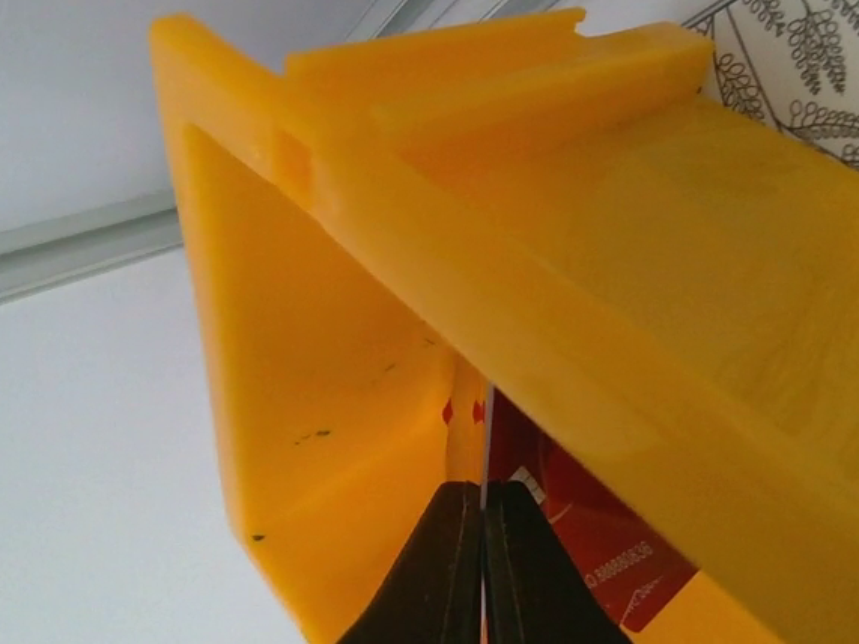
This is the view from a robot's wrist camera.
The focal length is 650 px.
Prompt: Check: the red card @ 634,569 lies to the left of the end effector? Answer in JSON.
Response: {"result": false}

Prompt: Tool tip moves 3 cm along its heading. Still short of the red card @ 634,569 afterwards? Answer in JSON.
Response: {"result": false}

